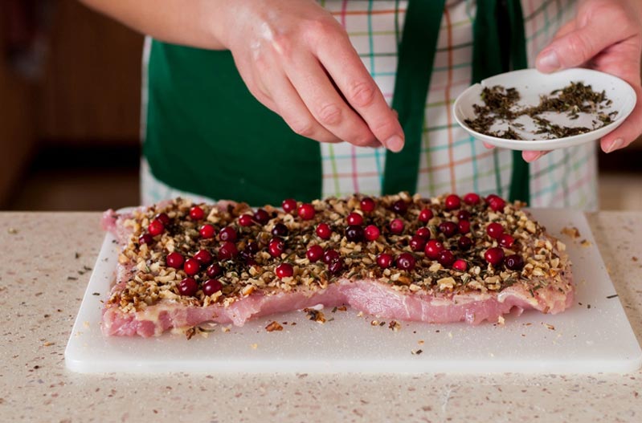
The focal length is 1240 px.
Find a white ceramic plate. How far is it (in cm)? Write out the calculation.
Location: (531, 96)
Edge pixels: (455, 114), (635, 99)
Apparent size = sqrt((635 - 455)**2 + (114 - 99)**2) = 181 px
True size ~ 13.1 cm
Distance = focal length * true size / apparent size = 1240 * 13.1 / 181 = 89.7 cm
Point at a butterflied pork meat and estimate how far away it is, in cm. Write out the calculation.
Location: (333, 260)
Edge pixels: (118, 266), (565, 257)
Apparent size = sqrt((565 - 118)**2 + (266 - 257)**2) = 447 px
True size ~ 29.7 cm
Distance = focal length * true size / apparent size = 1240 * 29.7 / 447 = 82.4 cm
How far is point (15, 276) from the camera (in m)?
0.87
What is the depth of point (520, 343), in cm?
78.2
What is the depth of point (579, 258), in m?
0.88
